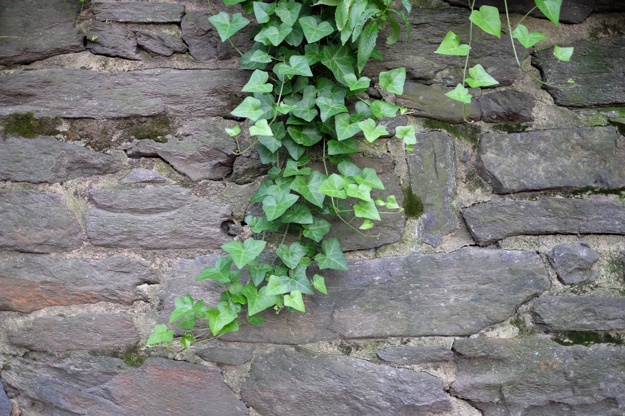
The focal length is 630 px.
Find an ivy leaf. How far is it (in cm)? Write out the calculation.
Location: (228, 23)
Edge pixels: (211, 23), (249, 23)
Apparent span = 249 - 211 = 38 px
Real span: about 4.8 cm
Depth = focal length * real span / apparent span = 630 * 4.8 / 38 = 79.6 cm
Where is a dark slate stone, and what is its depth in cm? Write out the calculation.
Location: (409, 297)
Edge pixels: (224, 337), (546, 272)
Apparent span = sqrt((546 - 224)^2 + (337 - 272)^2) = 328 px
Real span: about 43.3 cm
Depth = focal length * real span / apparent span = 630 * 43.3 / 328 = 83.2 cm
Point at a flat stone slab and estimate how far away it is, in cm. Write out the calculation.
Location: (155, 219)
Edge pixels: (85, 215), (229, 219)
Apparent span = sqrt((229 - 85)^2 + (219 - 215)^2) = 144 px
Real span: about 19.2 cm
Depth = focal length * real span / apparent span = 630 * 19.2 / 144 = 84.0 cm
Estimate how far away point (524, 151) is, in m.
0.829
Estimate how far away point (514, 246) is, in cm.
83.2
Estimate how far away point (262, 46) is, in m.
0.807
